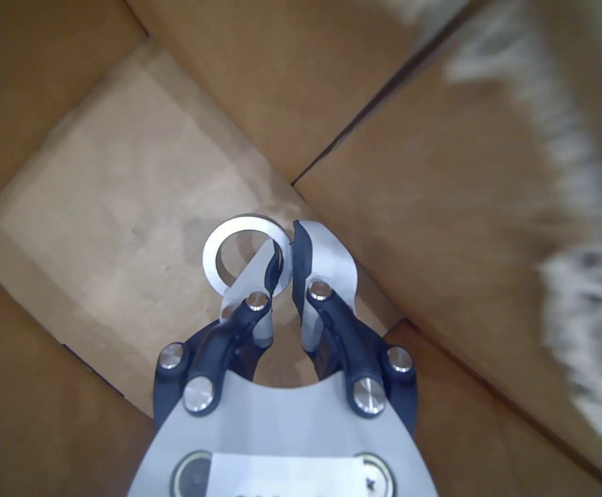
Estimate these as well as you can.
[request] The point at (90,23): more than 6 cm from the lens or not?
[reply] Yes.
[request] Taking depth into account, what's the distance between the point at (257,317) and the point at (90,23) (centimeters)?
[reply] 17.8 cm.
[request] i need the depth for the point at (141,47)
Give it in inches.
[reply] 5.6 in.
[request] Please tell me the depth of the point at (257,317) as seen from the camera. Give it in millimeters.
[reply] 81 mm.
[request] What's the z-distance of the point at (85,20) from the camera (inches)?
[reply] 4.1 in.
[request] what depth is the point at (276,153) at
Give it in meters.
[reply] 0.122 m.
